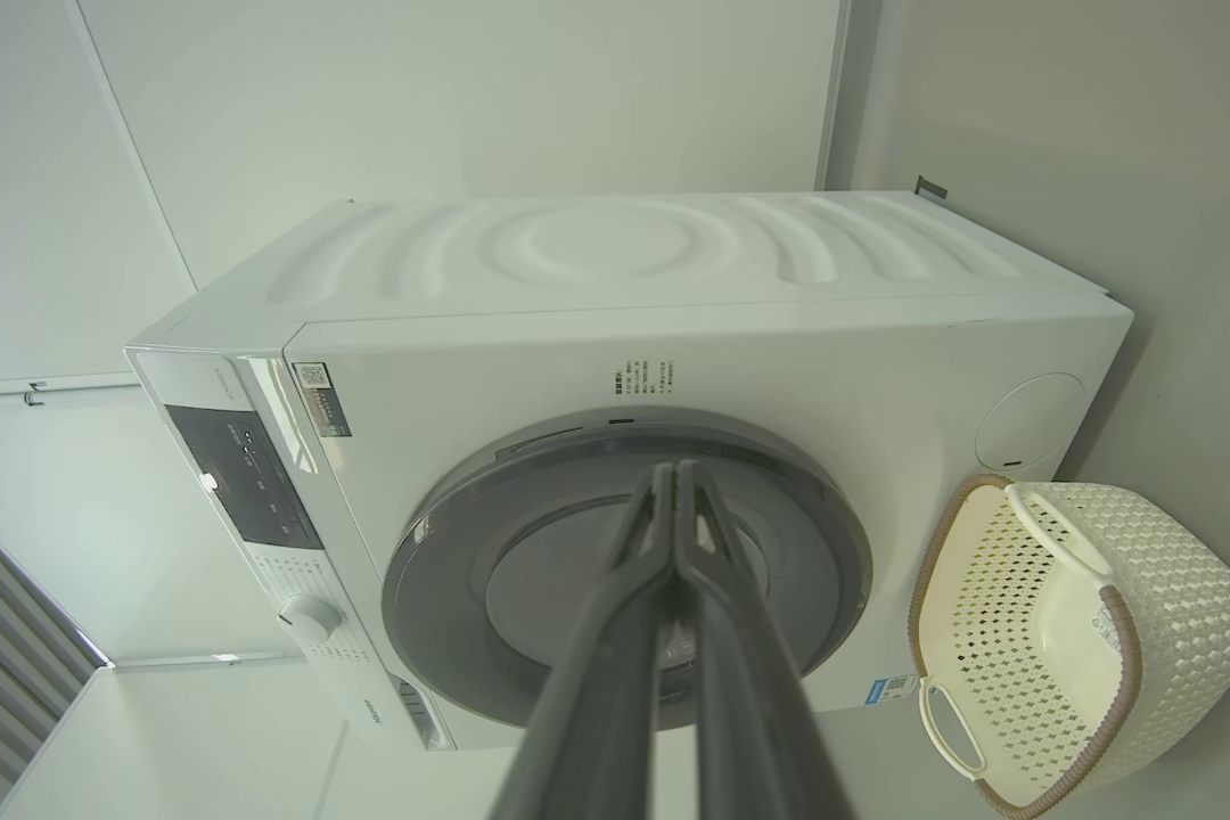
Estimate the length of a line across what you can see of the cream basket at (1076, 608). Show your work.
True span ≈ 31.1 cm
Opposite edges: (936, 749), (1169, 516)
Span in pixels = √((1169 − 936)² + (749 − 516)²) = 330 px
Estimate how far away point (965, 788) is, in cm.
77.7
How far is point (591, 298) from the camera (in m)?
0.446
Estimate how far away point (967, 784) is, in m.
0.769
